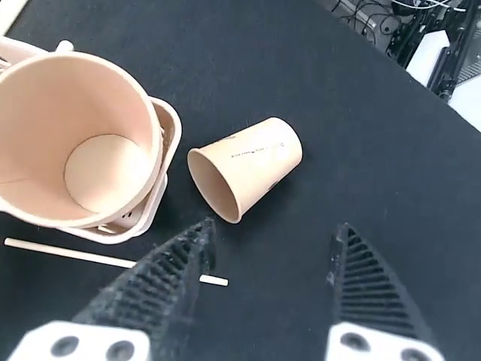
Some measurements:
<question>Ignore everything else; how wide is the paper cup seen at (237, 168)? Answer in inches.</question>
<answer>around 2in</answer>
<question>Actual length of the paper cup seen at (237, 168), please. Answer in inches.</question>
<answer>around 4in</answer>
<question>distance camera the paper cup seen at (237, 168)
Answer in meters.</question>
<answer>around 0.27m</answer>
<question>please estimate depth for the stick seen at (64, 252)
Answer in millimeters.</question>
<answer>around 293mm</answer>
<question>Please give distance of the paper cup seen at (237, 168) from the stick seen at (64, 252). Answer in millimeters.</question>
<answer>around 166mm</answer>
